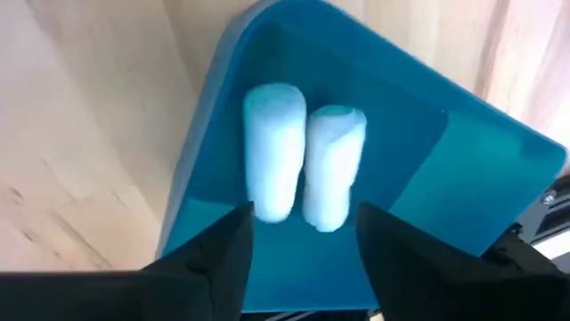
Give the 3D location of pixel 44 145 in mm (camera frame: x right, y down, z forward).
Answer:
(-113, -8, 136)

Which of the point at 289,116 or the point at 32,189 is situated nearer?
the point at 289,116

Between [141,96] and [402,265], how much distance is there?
5.15 inches

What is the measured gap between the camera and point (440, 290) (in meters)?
0.06

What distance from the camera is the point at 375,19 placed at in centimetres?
15.1

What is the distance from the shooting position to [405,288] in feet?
0.24

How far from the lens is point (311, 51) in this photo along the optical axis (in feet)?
0.47

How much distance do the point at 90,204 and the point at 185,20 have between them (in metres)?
0.11

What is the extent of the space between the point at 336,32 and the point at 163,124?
3.86 inches

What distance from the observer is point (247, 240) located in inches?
3.43

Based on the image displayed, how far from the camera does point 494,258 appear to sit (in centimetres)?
24.0

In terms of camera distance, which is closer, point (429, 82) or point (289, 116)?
point (289, 116)

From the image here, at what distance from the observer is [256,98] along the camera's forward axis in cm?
11.8

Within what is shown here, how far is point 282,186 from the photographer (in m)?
0.13

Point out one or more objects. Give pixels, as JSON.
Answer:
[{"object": "small teal tray", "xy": [463, 169]}]

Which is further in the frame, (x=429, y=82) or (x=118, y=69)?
(x=429, y=82)

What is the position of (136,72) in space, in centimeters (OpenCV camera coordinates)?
(-6.7, -4.1, 13.2)

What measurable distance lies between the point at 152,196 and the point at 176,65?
0.08m
